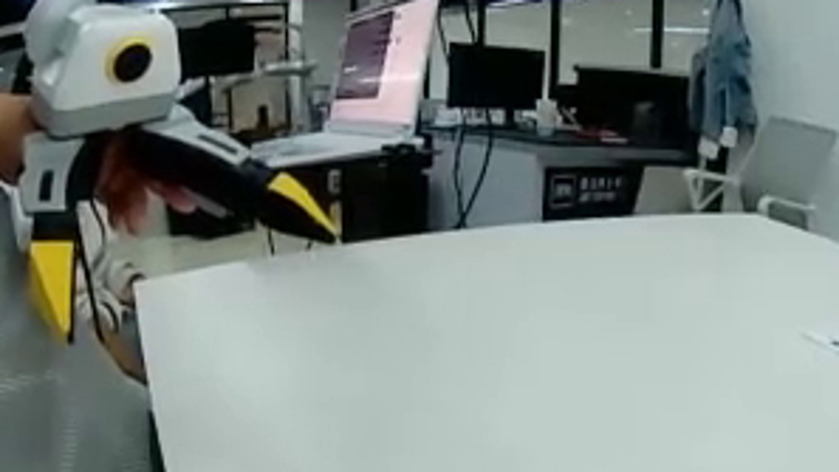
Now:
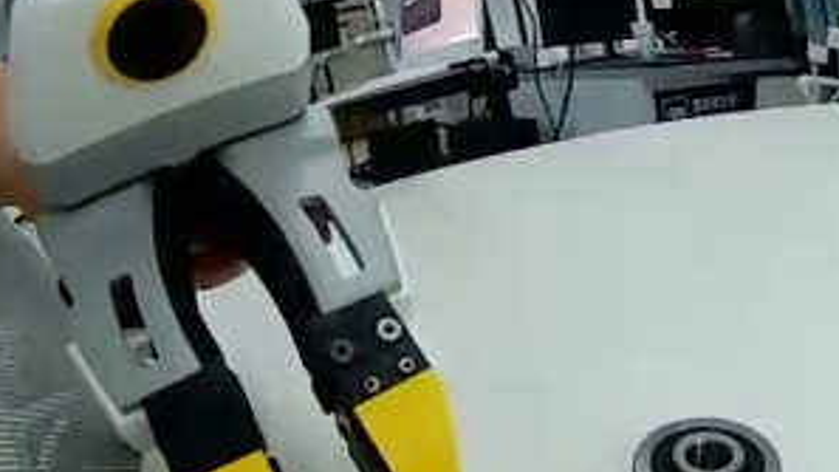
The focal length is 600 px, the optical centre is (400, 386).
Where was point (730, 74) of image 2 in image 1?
[620, 159]
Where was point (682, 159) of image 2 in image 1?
[570, 262]
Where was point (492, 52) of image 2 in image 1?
[420, 137]
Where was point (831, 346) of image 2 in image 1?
[665, 441]
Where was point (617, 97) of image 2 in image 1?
[509, 168]
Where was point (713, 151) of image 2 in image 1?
[597, 256]
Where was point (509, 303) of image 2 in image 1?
[437, 385]
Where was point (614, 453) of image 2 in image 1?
out of view
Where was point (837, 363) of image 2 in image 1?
[668, 453]
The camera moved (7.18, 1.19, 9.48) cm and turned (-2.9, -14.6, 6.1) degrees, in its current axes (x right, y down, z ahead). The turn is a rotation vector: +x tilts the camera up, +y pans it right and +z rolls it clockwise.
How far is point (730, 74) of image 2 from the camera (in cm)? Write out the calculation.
Same point in image 1: (620, 159)
Lens distortion: too large to triangulate
Estimated depth ≈ 166.9 cm
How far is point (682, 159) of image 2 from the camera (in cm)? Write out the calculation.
Same point in image 1: (570, 262)
Lens distortion: too large to triangulate
Estimated depth ≈ 49.5 cm
